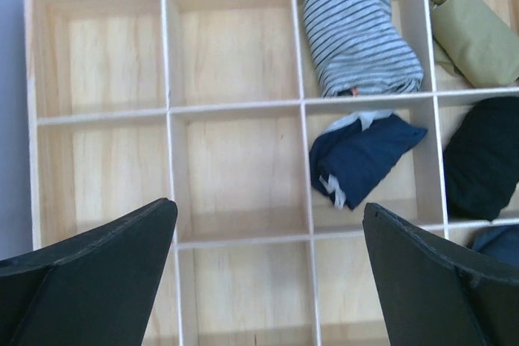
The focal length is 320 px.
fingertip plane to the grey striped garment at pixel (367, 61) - 6.3 in
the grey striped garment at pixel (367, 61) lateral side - Right
